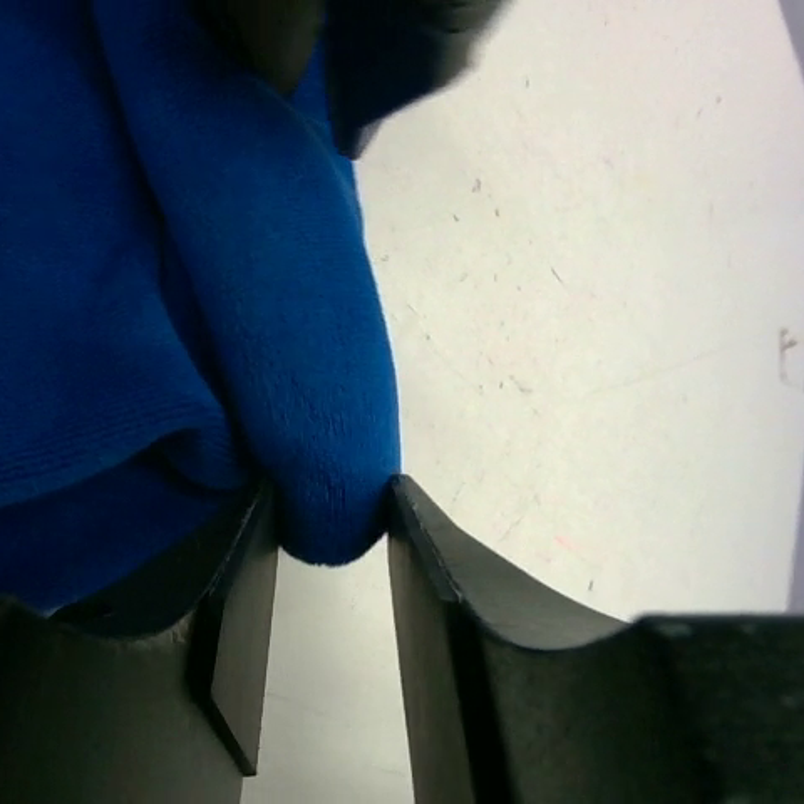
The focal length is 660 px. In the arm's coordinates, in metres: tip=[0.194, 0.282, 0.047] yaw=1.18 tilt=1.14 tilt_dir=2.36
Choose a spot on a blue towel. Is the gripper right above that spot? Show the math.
Blue towel: at (84, 309)
Where the gripper would land: (332, 491)
Offset right in the picture ≈ -0.053 m
Offset up in the picture ≈ 0.036 m
Picture right, in the arm's axes = (cos(yaw), sin(yaw)) = (cos(1.18), sin(1.18)) = (0.381, 0.925)
Picture up, in the arm's axes = (-sin(yaw), cos(yaw)) = (-0.925, 0.381)
Move = offset right × picture right + offset up × picture up = -0.053 × (0.381, 0.925) + 0.036 × (-0.925, 0.381) = (-0.053, -0.035) m
Target = tip + move = (0.194, 0.282) + (-0.053, -0.035) = (0.141, 0.247) m
Length of the move = √((-0.053)² + (-0.035)²) = 0.064 m
Lined up (within 0.02 m)? 0.064 ≥ 0.02, so no
